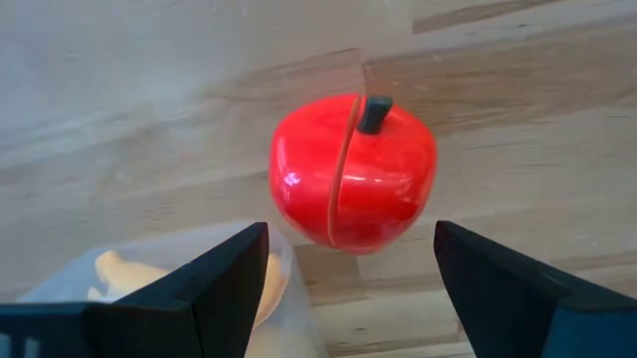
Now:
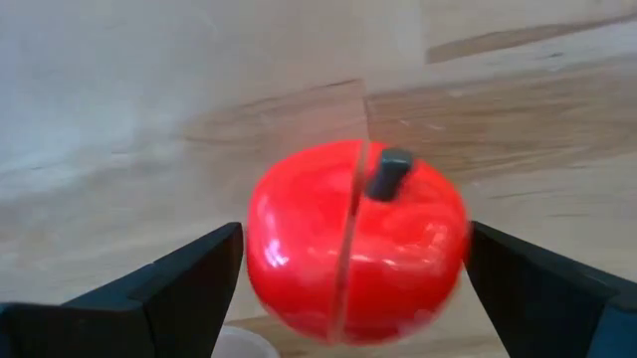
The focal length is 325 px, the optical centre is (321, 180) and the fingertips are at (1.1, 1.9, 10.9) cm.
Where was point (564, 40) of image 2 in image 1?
[529, 12]
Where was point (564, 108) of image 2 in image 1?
[529, 71]
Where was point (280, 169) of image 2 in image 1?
[295, 116]
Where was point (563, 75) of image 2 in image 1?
[527, 43]
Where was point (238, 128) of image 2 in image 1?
[262, 88]
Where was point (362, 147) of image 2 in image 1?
[358, 98]
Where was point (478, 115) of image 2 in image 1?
[456, 77]
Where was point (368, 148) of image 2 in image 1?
[362, 98]
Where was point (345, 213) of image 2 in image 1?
[341, 145]
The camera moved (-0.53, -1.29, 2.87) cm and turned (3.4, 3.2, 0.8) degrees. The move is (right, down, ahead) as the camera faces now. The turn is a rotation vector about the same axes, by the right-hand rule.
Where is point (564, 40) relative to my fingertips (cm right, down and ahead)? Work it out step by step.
Match in image 1: (529, 12)
Lens distortion: small
Corrected for the turn = (529, 12) rotated by (-3.4, -3.2, -0.8) degrees = (497, 38)
Disparity in x = 497 − 564 = -67 px
Pixels from centre = 497 − 321 = 176 px
Depth = (focal length × move right − pixels from centre × move ahead) ÷ disparity = (325 × (-0.53) − 176 × 2.87) ÷ (-67) = (-172.25 − 505.12) ÷ (-67) = -677.37 ÷ (-67) = 10.1 cm
Right of the camera ≈ 7.7 cm
Down from the camera ≈ -4.4 cm
Offset = (right, down, depth) − fingertips = (7.7, -4.4, 10.1) − (1.1, 1.9, 10.9) = (6.6, -6.3, -0.8) cm
Between the fingers? no
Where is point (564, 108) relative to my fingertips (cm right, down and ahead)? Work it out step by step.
Match in image 1: (529, 71)
Lens distortion: small
Corrected for the turn = (529, 71) rotated by (-3.4, -3.2, -0.8) degrees = (500, 93)
Disparity in x = 500 − 564 = -64 px
Pixels from centre = 500 − 321 = 179 px
Depth = (focal length × move right − pixels from centre × move ahead) ÷ disparity = (325 × (-0.53) − 179 × 2.87) ÷ (-64) = (-172.25 − 513.73) ÷ (-64) = -685.98 ÷ (-64) = 10.7 cm
Right of the camera = (x − centre x) × depth ÷ focal length = (564 − 321) × 10.7 ÷ 325 = 8.0 cm
Down from the camera = (y − centre y) × depth ÷ focal length = (108 − 180) × 10.7 ÷ 325 = -2.4 cm
Offset = (right, down, depth) − fingertips = (8.0, -2.4, 10.7) − (1.1, 1.9, 10.9) = (6.9, -4.3, -0.2) cm
Between the fingers? no
